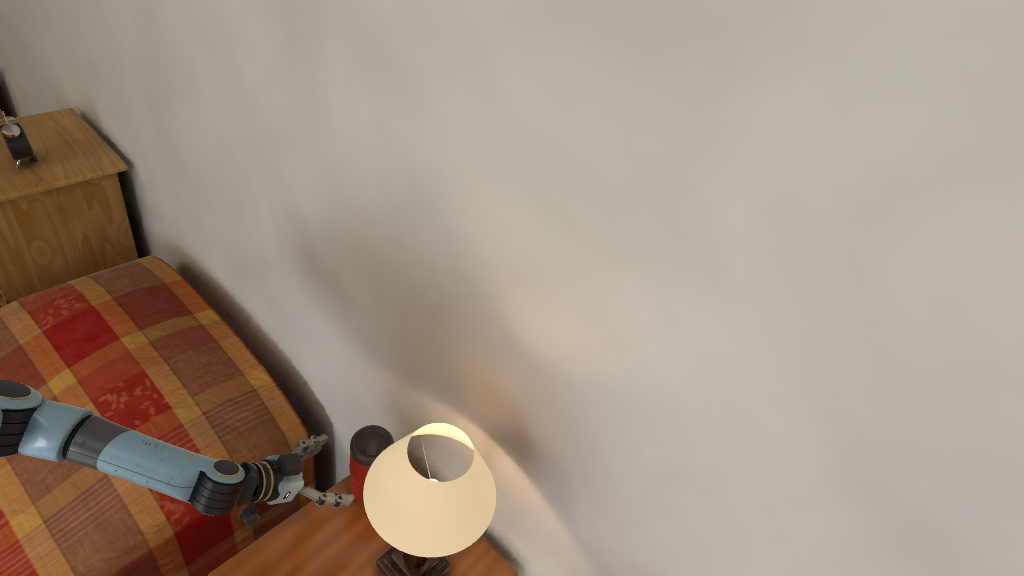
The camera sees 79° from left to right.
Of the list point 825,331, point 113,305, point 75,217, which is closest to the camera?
point 825,331

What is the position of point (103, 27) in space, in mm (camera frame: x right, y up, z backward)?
(-1057, 674, -1611)

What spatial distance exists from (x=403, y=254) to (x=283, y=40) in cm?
42.1

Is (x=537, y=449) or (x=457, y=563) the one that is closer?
(x=537, y=449)

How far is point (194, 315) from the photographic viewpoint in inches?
64.81

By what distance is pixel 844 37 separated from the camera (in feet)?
1.681

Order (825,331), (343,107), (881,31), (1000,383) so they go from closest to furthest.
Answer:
1. (881,31)
2. (1000,383)
3. (825,331)
4. (343,107)

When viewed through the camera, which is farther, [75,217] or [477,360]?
[75,217]

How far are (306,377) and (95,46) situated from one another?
108.3 cm

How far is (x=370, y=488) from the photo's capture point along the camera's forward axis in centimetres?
96.5

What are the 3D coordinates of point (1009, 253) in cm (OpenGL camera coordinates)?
(39.6, 2.7, -49.5)

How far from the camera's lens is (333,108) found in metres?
1.052

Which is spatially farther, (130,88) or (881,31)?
(130,88)

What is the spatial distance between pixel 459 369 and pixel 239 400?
0.701 m

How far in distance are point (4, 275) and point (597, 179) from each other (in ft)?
6.298

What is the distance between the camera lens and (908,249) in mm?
543

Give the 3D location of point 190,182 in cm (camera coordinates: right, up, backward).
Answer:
(-84.4, 27.7, -163.4)

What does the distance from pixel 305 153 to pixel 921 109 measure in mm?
993

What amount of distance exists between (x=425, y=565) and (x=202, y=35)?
1134 millimetres

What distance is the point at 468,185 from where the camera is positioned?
0.899 m

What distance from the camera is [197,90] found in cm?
138.2

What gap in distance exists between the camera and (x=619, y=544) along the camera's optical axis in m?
1.000

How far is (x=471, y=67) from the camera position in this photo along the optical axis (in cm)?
80.4
